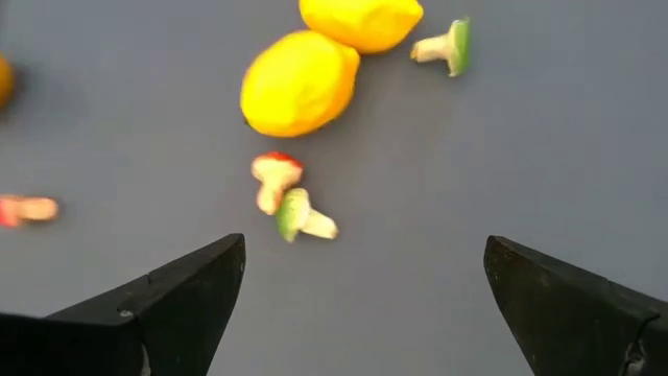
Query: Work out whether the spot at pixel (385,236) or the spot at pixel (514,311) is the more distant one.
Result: the spot at pixel (385,236)
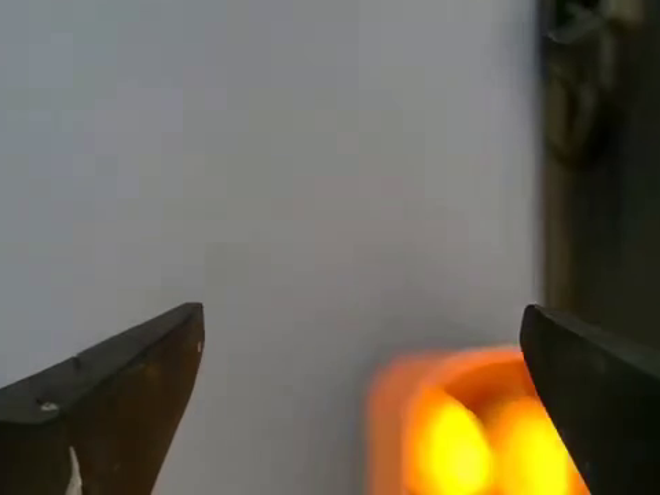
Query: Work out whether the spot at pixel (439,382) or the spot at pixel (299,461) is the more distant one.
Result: the spot at pixel (299,461)
